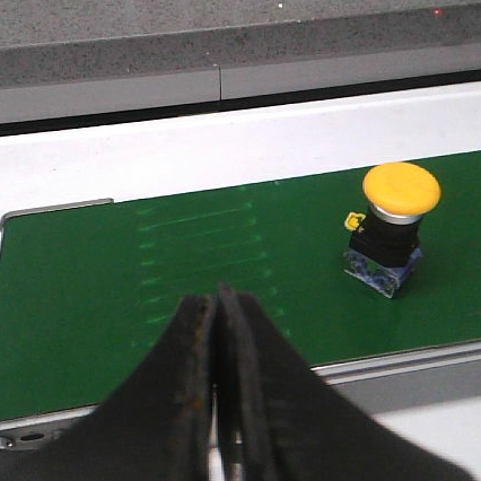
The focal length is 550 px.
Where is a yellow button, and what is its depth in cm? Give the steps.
Location: (404, 189)
Edge pixels: (364, 189), (439, 189)
Apparent size = 439 - 364 = 75 px
True size: about 3.8 cm
Depth = focal length * true size / apparent size = 550 * 3.8 / 75 = 27.9 cm
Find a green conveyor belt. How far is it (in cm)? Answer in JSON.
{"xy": [93, 278], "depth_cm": 34.9}
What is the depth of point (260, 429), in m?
0.07
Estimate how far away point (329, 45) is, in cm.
54.4
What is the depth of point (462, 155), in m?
0.41
